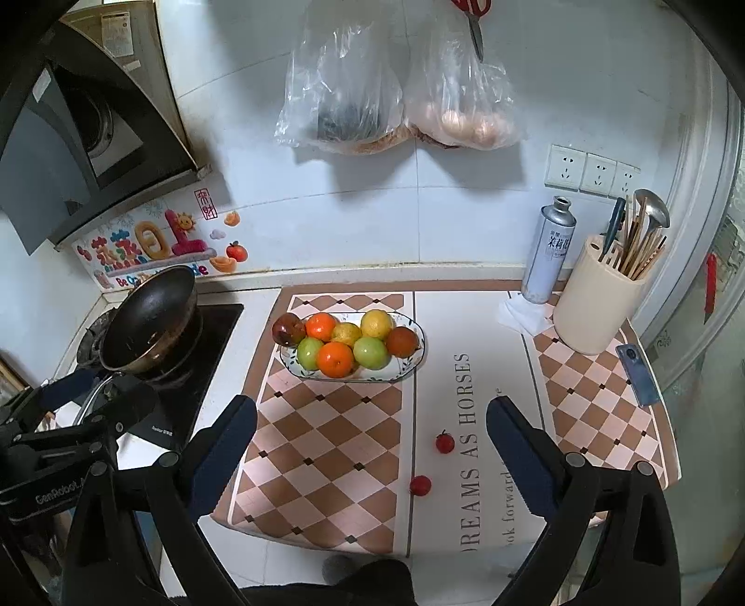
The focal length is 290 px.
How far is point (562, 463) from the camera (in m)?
0.063
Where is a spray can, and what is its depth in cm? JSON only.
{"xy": [557, 223], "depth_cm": 44.1}
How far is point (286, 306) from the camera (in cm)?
66.9
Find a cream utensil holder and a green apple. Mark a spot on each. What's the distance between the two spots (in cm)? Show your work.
Cream utensil holder: pixel (599, 297), depth ≈ 39.1 cm
Green apple: pixel (371, 352), depth ≈ 48.6 cm
Offset in the image plane ≈ 41.4 cm
Depth offset = 48.6 − 39.1 = 9.5 cm
Total distance = √(offset in the image plane² + depth offset²) = √(41.4² + 9.5²) = 42.5 cm
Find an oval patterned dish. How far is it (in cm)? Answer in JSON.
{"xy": [399, 367], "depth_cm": 51.4}
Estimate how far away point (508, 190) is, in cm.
49.1
